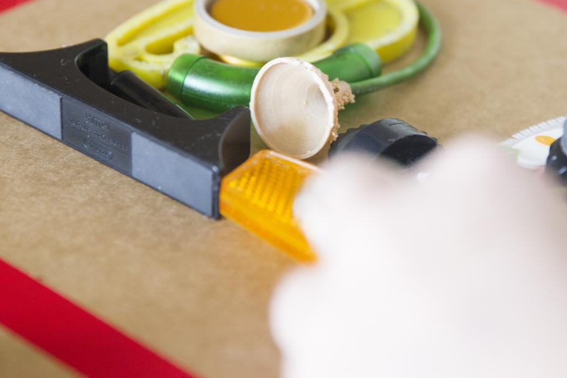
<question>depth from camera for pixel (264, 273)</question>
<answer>The depth of pixel (264, 273) is 40.4 centimeters.</answer>
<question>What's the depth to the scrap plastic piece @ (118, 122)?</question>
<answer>Seen from the camera, the scrap plastic piece @ (118, 122) lies at a depth of 42.0 centimeters.</answer>
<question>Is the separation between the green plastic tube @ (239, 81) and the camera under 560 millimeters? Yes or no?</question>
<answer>yes</answer>
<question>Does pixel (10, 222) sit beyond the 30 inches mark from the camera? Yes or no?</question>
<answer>no</answer>
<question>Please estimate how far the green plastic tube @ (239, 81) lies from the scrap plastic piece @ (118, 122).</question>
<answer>From the green plastic tube @ (239, 81) to the scrap plastic piece @ (118, 122) it is 4.5 centimeters.</answer>
